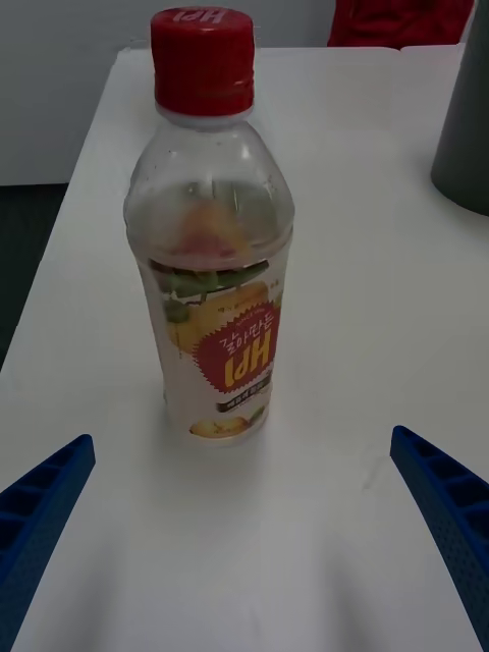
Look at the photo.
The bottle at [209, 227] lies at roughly 0.13 meters from the camera.
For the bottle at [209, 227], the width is 0.06 meters.
